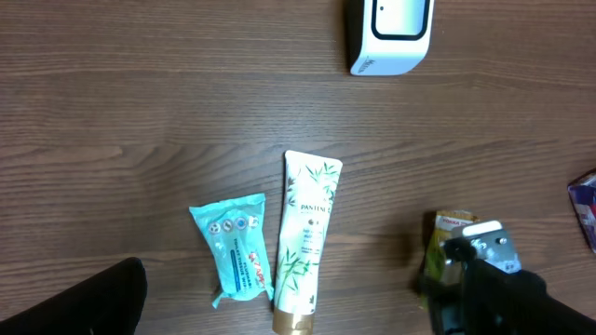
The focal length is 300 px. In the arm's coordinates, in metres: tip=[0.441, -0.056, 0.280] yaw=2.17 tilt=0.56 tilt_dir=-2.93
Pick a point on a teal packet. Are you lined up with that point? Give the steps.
Teal packet: pixel (228, 219)
Where the gripper would land: (246, 210)
Error right in the picture ≈ -0.020 m
Error up in the picture ≈ -0.009 m
Picture right, in the arm's axes = (cos(yaw), sin(yaw)) = (cos(2.17), sin(2.17)) = (-0.564, 0.826)
Picture up, in the arm's axes = (-sin(yaw), cos(yaw)) = (-0.826, -0.564)
Move = error right * picture right + error up * picture up = -0.020 * (-0.564, 0.826) + (-0.009) * (-0.826, -0.564) = (0.019, -0.011) m
Target = tip + move = (0.441, -0.056) + (0.019, -0.011) = (0.460, -0.067) m
Distance to move = sqrt(0.019^2 + (-0.011)^2) = 0.022 m
Lined up (within 0.02 m)? 0.022 >= 0.02, so no
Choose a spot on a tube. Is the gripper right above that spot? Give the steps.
Tube: pixel (313, 170)
Where the gripper would land: (246, 210)
Error right in the picture ≈ 0.081 m
Error up in the picture ≈ 0.048 m
Picture right, in the arm's axes = (cos(yaw), sin(yaw)) = (cos(2.17), sin(2.17)) = (-0.564, 0.826)
Picture up, in the arm's axes = (-sin(yaw), cos(yaw)) = (-0.826, -0.564)
Move = error right * picture right + error up * picture up = 0.081 * (-0.564, 0.826) + 0.048 * (-0.826, -0.564) = (-0.085, 0.040) m
Target = tip + move = (0.441, -0.056) + (-0.085, 0.040) = (0.356, -0.016) m
Distance to move = sqrt((-0.085)^2 + 0.040^2) = 0.094 m
Lined up (within 0.02 m)? 0.094 >= 0.02, so no
